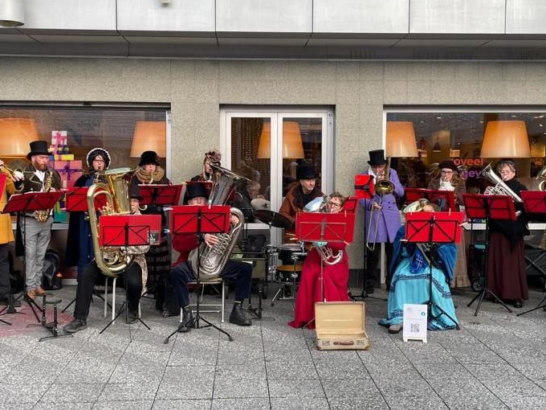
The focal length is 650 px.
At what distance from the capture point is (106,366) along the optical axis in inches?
241

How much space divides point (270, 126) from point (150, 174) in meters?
2.24

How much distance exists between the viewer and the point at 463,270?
975cm

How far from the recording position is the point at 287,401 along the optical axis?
5242mm

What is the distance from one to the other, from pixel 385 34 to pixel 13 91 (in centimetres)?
572

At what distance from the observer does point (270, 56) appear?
10.1 metres

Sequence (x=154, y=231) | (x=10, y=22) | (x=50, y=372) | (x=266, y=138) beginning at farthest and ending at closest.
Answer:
(x=266, y=138) > (x=10, y=22) > (x=154, y=231) > (x=50, y=372)

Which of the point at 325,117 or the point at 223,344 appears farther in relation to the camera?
the point at 325,117

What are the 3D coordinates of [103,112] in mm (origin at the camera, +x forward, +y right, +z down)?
(10349, -2718, -1484)

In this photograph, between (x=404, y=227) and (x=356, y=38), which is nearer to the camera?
(x=404, y=227)

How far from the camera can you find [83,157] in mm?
10357

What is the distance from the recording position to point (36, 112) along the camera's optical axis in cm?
1028

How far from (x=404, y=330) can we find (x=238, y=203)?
10.4 ft

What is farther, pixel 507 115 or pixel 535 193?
pixel 507 115

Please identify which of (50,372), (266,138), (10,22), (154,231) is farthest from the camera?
(266,138)

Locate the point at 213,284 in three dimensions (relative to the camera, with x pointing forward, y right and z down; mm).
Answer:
(8440, -782, 1034)

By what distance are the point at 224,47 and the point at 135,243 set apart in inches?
170

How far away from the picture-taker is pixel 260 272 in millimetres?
9046

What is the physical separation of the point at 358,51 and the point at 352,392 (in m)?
6.14

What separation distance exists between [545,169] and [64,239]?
23.4 feet

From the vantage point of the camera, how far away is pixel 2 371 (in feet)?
19.6

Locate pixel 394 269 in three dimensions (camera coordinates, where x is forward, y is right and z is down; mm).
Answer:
(7782, 1469, 781)

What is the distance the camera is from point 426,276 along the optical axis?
7.54m
